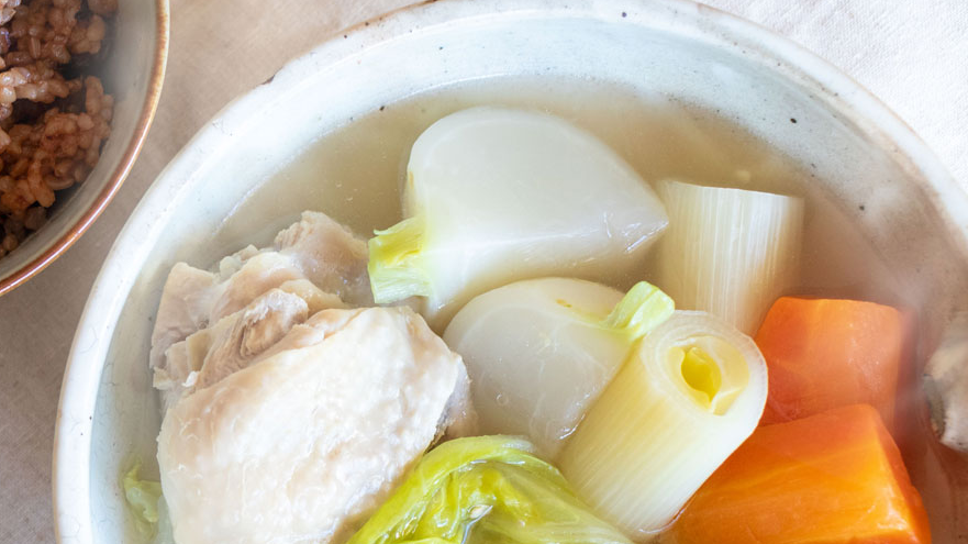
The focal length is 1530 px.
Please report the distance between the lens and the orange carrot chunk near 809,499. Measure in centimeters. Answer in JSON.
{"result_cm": 28.4}
